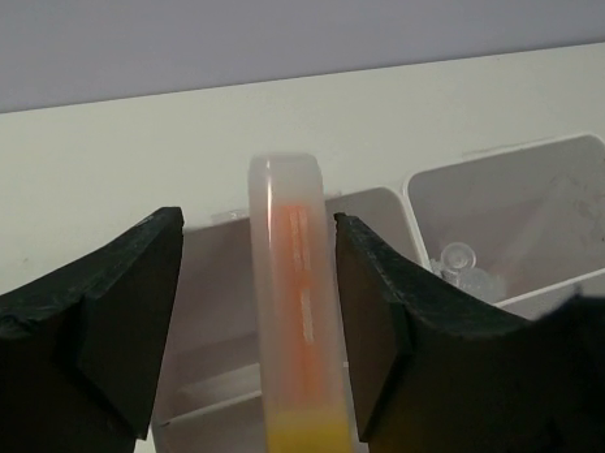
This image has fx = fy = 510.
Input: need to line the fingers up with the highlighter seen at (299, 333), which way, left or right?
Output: Easy: right.
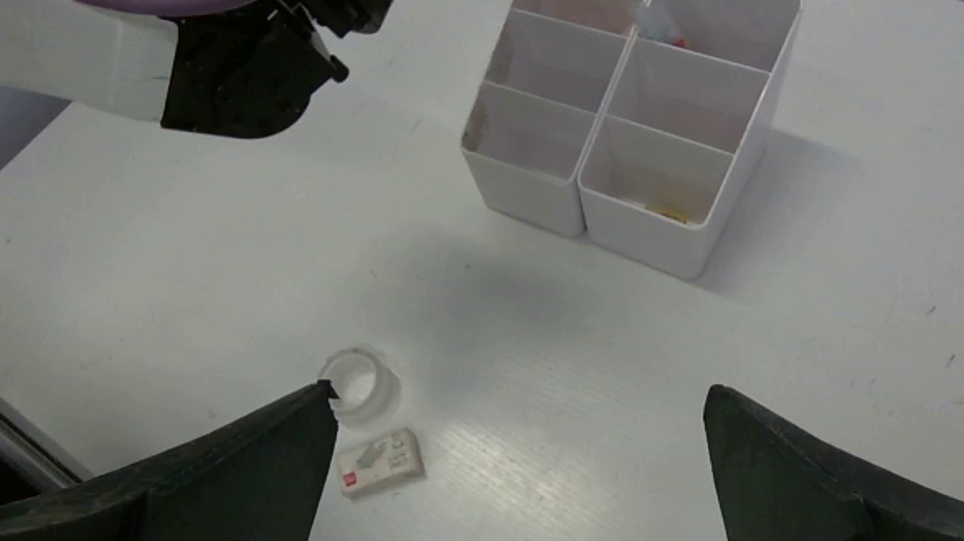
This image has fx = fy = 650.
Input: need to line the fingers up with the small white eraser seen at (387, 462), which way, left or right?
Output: Easy: left.
